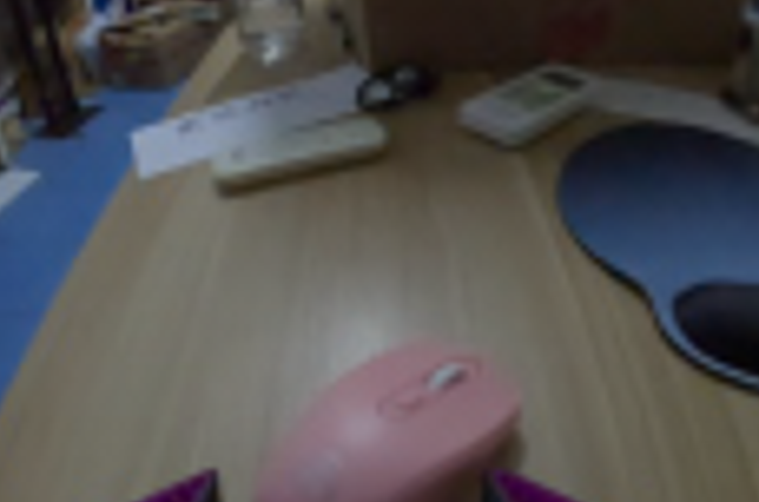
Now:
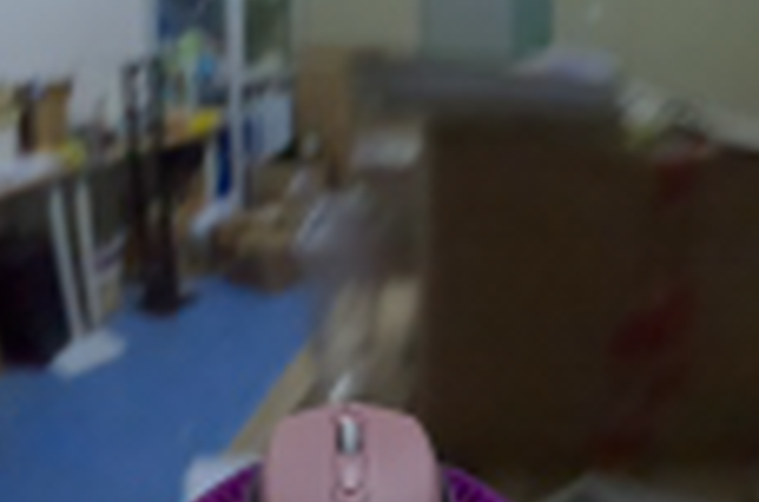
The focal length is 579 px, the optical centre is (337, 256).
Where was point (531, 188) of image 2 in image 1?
out of view
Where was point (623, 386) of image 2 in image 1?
out of view
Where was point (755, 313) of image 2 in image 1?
out of view
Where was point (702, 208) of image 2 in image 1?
out of view
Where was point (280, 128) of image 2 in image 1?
out of view
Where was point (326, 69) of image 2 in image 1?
out of view
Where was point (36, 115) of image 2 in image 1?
out of view
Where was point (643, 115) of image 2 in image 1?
out of view
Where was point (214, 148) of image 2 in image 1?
out of view
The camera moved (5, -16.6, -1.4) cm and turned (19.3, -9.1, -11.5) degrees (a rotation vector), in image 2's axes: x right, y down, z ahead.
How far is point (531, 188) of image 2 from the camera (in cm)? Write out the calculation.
Same point in image 1: out of view, so can't triangulate
Estimated depth ≈ 41.5 cm
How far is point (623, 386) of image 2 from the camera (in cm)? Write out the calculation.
Same point in image 1: out of view, so can't triangulate
Estimated depth ≈ 45.5 cm
